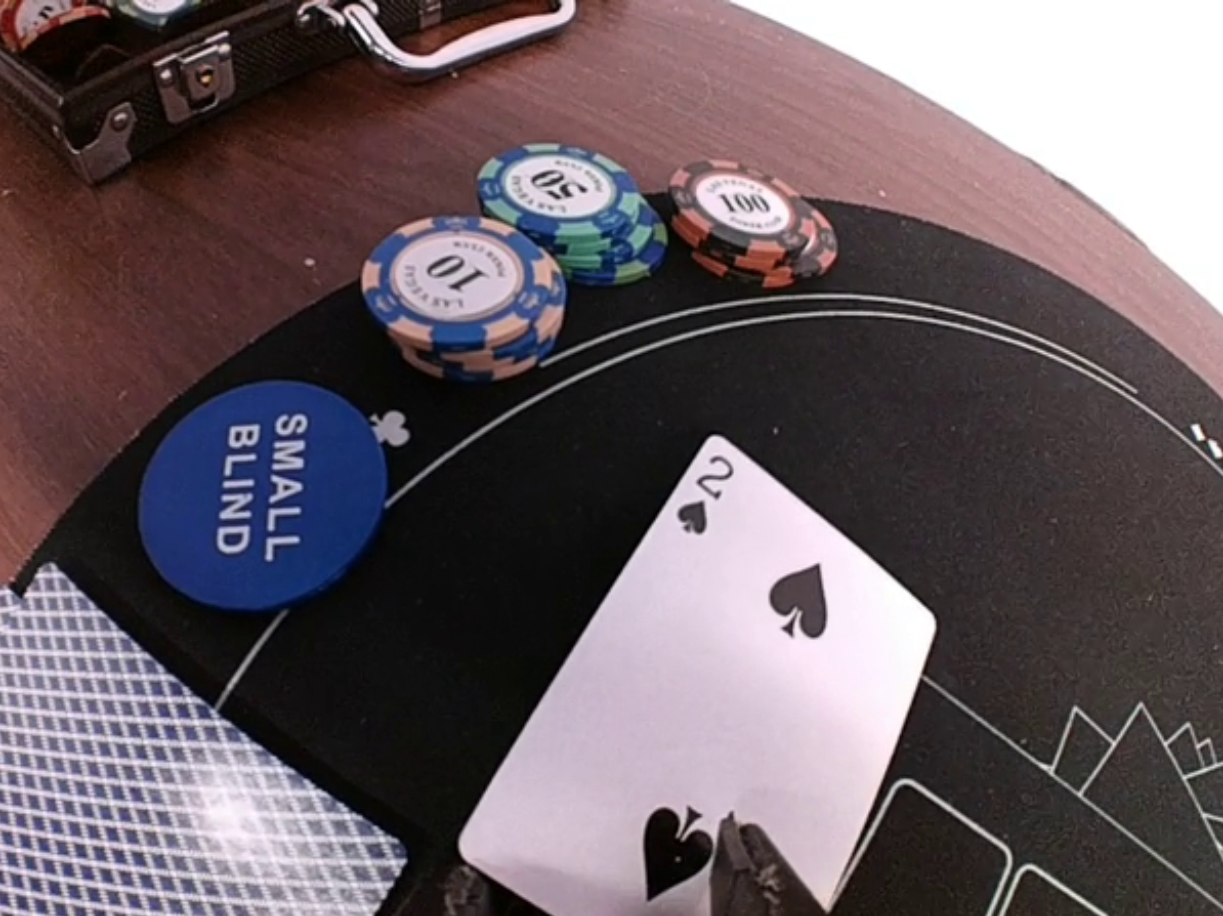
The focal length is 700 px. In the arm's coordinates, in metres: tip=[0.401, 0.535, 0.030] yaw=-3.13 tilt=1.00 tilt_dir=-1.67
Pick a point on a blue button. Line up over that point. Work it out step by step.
Blue button: at (265, 486)
Going straight down, the gripper lands at: (604, 860)
Error right in the picture: about -0.062 m
Error up in the picture: about 0.059 m
Picture right, in the arm's axes = (cos(yaw), sin(yaw)) = (cos(-3.13), sin(-3.13)) = (-1.000, -0.012)
Picture up, in the arm's axes = (-sin(yaw), cos(yaw)) = (0.012, -1.000)
Move = error right * picture right + error up * picture up = -0.062 * (-1.000, -0.012) + 0.059 * (0.012, -1.000) = (0.063, -0.058) m
New position = tip + move = (0.401, 0.535) + (0.063, -0.058) = (0.464, 0.477) m
Distance to move = sqrt(0.063^2 + (-0.058)^2) = 0.086 m
Already lined up (within 0.02 m)? 0.086 >= 0.02, so no
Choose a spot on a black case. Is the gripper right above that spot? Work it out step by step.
Black case: at (250, 46)
Going straight down, the gripper lands at: (604, 860)
Error right in the picture: about -0.117 m
Error up in the picture: about 0.208 m
Picture right, in the arm's axes = (cos(yaw), sin(yaw)) = (cos(-3.13), sin(-3.13)) = (-1.000, -0.012)
Picture up, in the arm's axes = (-sin(yaw), cos(yaw)) = (0.012, -1.000)
Move = error right * picture right + error up * picture up = -0.117 * (-1.000, -0.012) + 0.208 * (0.012, -1.000) = (0.119, -0.207) m
New position = tip + move = (0.401, 0.535) + (0.119, -0.207) = (0.520, 0.328) m
Distance to move = sqrt(0.119^2 + (-0.207)^2) = 0.239 m
Lined up (within 0.02 m)? 0.239 >= 0.02, so no
